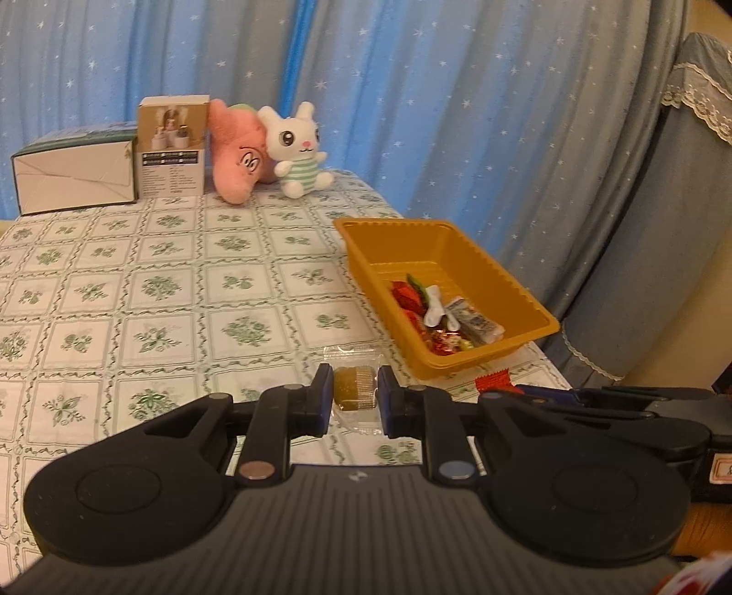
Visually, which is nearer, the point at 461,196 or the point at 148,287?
the point at 148,287

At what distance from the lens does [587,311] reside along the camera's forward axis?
1.065m

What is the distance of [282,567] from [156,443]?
0.043 metres

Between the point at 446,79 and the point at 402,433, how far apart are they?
0.938m

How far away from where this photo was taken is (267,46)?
1.984 feet

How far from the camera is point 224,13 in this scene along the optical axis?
1.865 ft

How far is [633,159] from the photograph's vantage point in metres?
0.836

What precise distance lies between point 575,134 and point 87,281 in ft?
4.229

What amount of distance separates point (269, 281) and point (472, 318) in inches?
10.30

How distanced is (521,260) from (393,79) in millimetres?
773

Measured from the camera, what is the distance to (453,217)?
3.294 ft

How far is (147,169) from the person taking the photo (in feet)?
1.666

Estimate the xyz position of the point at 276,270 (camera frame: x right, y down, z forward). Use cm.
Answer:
(-10.7, -2.5, 44.5)

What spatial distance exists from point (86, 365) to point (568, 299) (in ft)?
4.740

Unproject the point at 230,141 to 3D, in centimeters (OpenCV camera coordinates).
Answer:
(-23.5, -27.5, 56.5)

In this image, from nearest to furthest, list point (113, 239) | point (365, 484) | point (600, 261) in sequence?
point (365, 484) → point (113, 239) → point (600, 261)

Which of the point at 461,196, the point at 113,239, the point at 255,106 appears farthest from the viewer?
the point at 461,196

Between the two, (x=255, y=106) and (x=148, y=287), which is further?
(x=255, y=106)

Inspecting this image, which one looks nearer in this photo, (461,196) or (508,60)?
(508,60)

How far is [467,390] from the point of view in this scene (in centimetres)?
34.6

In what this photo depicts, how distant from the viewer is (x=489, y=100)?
0.784m

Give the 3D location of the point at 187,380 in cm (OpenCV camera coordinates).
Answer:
(-15.8, 8.5, 28.4)

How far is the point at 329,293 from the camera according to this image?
1.423 feet
